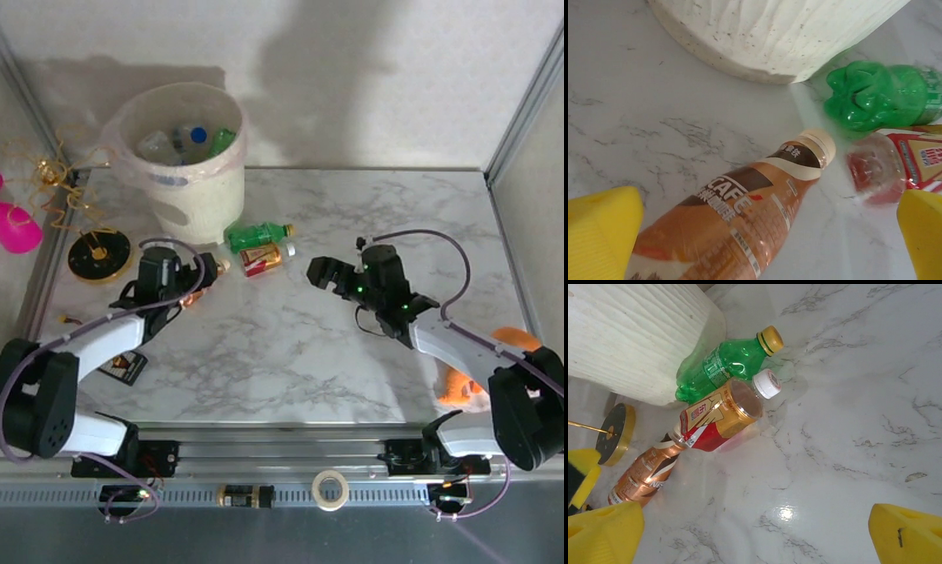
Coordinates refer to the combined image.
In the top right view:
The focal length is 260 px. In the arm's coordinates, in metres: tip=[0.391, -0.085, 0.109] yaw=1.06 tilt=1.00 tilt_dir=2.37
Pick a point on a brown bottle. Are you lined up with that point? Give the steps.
Brown bottle: at (735, 221)
Going straight down, the gripper lands at: (740, 211)
Offset right in the picture ≈ -0.002 m
Offset up in the picture ≈ -0.005 m
Picture right, in the arm's axes = (cos(yaw), sin(yaw)) = (cos(1.06), sin(1.06)) = (0.489, 0.872)
Picture up, in the arm's axes = (-sin(yaw), cos(yaw)) = (-0.872, 0.489)
Move = offset right · picture right + offset up · picture up = -0.002 · (0.489, 0.872) + (-0.005) · (-0.872, 0.489) = (0.003, -0.004) m
New position = tip + move = (0.391, -0.085) + (0.003, -0.004) = (0.394, -0.089) m
Distance to move = √(0.003² + (-0.004)²) = 0.005 m
Lined up (within 0.02 m)? 0.005 < 0.02, so yes
